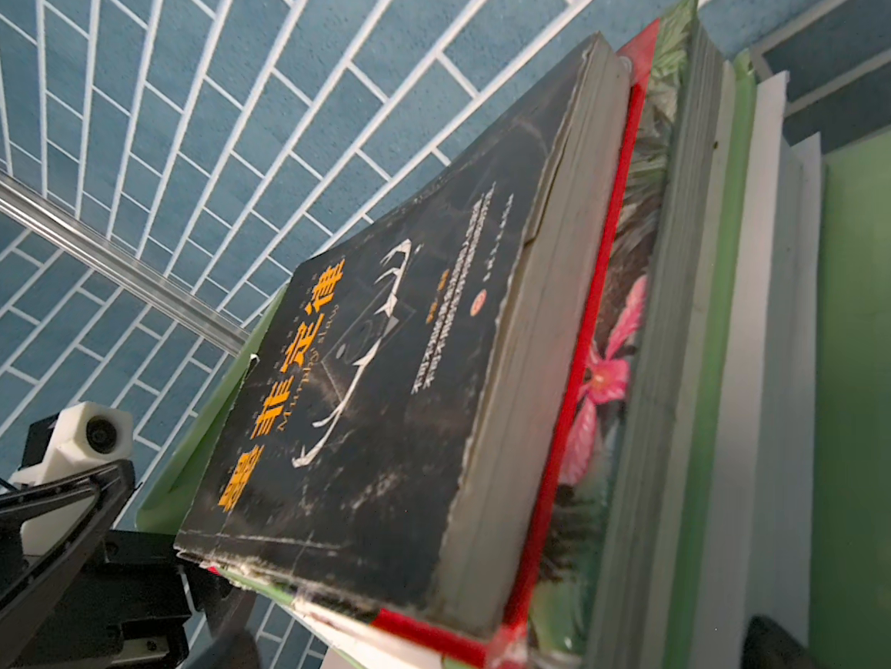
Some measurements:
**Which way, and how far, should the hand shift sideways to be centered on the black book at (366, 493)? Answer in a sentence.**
The side offset from the fingertips to the black book at (366, 493) works out to 2.7 cm to the left.

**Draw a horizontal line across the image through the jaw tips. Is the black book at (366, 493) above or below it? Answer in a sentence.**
The black book at (366, 493) appears above the jaw tips in the image.

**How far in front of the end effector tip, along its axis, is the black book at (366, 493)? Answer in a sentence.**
The gripper's remaining advance to be level with the black book at (366, 493) is 3.1 cm.

